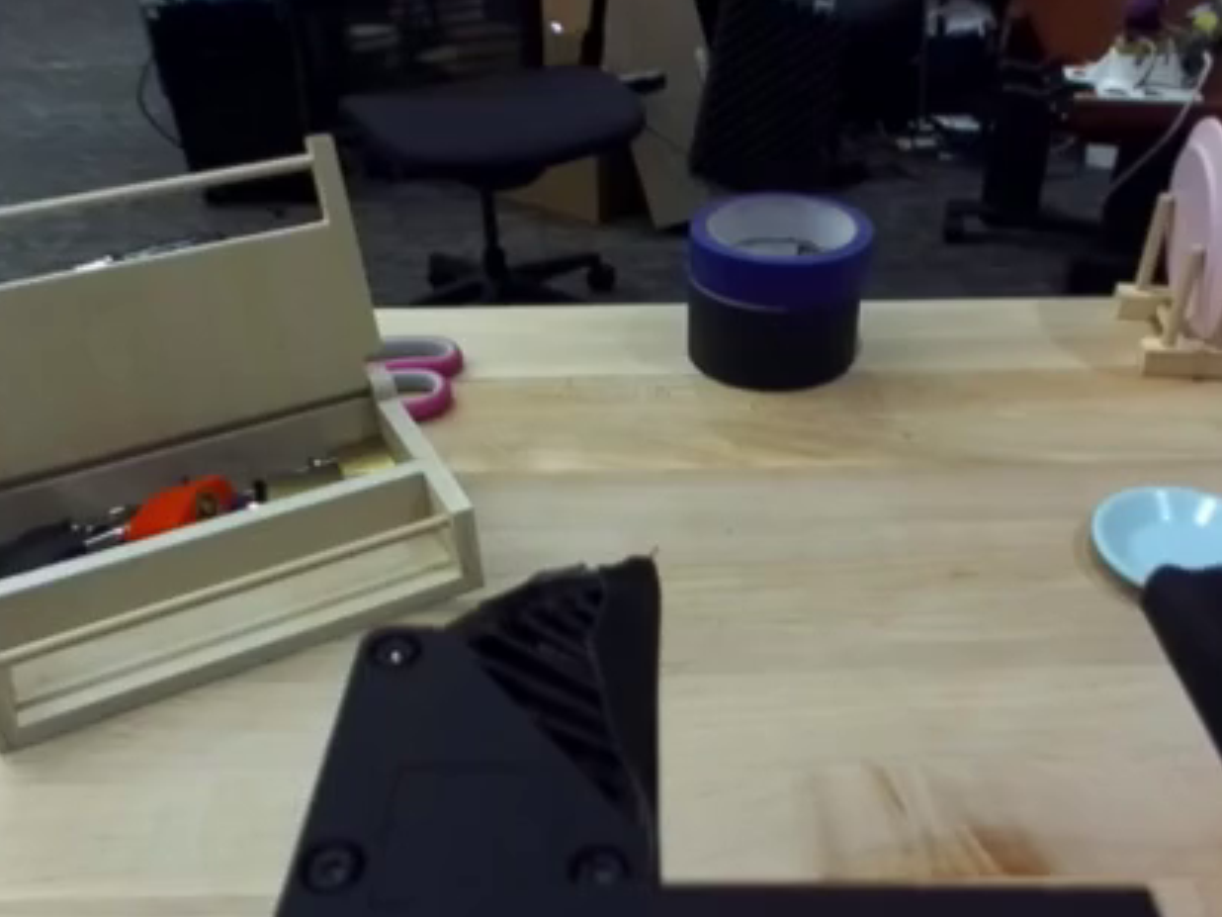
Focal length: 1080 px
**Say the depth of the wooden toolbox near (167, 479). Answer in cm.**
46.9cm

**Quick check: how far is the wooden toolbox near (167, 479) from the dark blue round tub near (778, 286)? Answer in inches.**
11.8in

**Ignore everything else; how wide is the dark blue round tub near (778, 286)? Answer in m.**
0.089m

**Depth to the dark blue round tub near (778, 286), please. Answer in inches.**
21.3in

